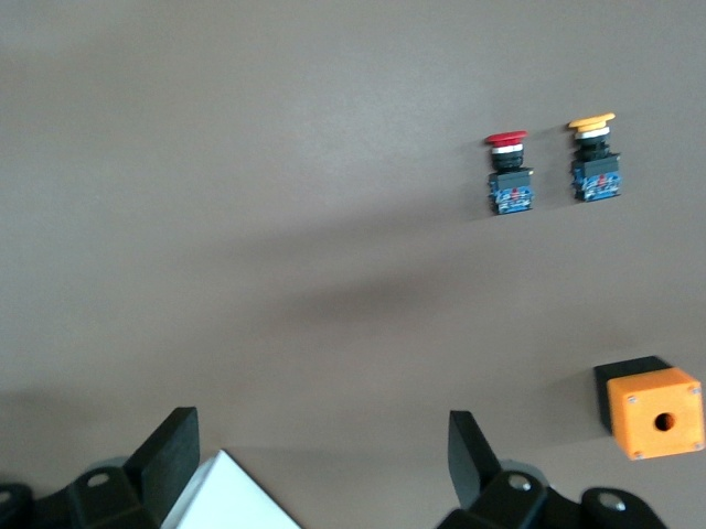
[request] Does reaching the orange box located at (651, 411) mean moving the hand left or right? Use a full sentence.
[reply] Aligning the TCP with the orange box located at (651, 411) requires a shift to the right.
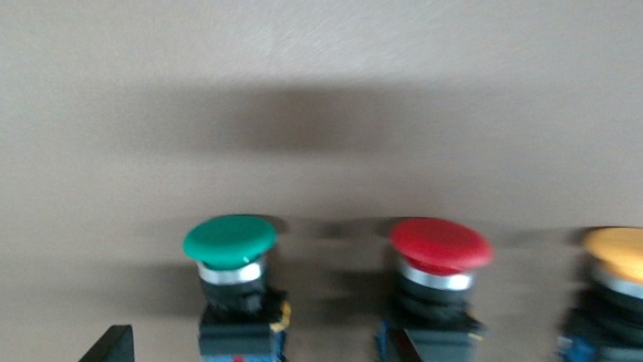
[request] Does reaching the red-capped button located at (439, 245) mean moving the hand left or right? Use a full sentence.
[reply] Aligning the TCP with the red-capped button located at (439, 245) requires a shift to the right.
